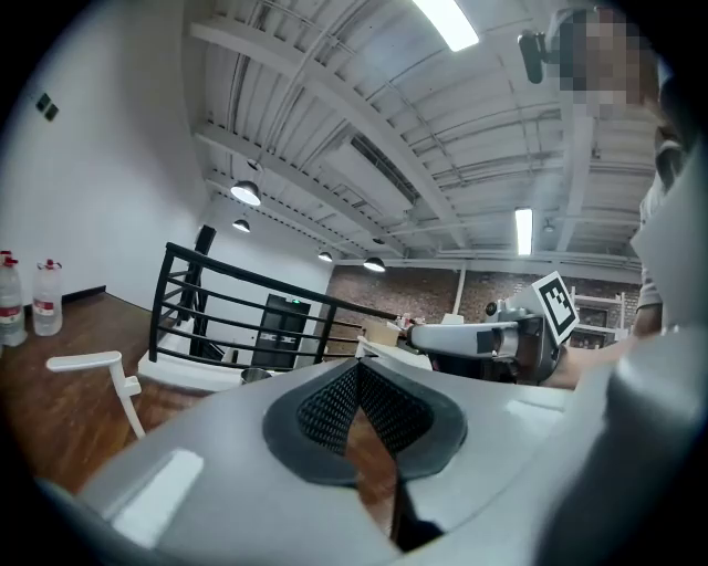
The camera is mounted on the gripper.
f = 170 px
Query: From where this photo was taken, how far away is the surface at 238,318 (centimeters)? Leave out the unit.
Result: 523.6
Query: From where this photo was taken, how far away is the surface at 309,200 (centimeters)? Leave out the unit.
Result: 388.1
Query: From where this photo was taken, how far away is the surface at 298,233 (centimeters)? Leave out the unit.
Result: 645.2
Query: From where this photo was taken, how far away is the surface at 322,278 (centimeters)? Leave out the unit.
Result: 733.8
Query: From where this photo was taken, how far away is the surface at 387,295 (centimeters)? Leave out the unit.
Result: 508.6
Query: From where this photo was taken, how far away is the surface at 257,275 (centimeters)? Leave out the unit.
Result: 117.7
